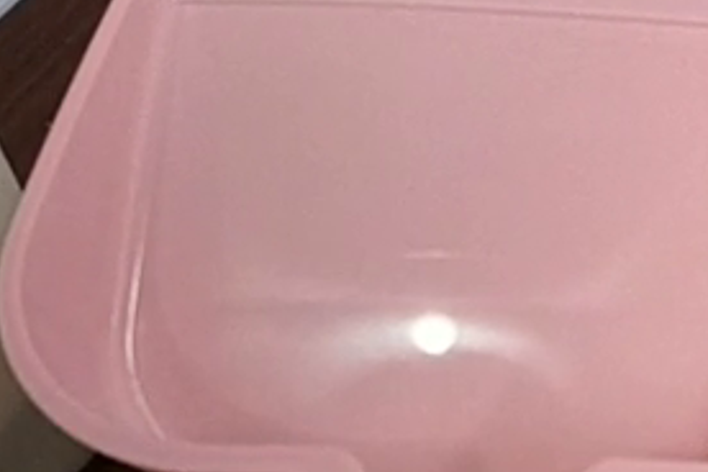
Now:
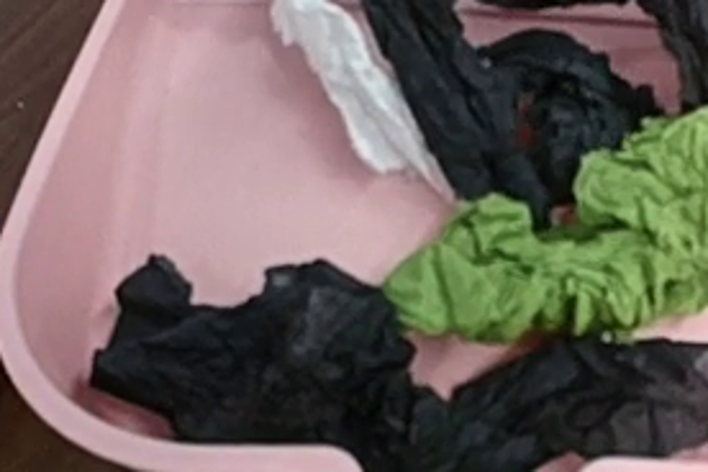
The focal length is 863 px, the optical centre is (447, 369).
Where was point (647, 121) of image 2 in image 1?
moved
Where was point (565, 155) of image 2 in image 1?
moved
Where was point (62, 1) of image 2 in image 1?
hidden
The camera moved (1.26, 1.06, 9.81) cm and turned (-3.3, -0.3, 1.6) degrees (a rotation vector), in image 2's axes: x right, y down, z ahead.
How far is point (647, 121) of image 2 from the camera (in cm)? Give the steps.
Match in image 1: it moved, so can't triangulate
Depth by eye ≈ 13.9 cm
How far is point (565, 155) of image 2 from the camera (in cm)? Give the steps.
Match in image 1: it moved, so can't triangulate
Depth by eye ≈ 13.6 cm
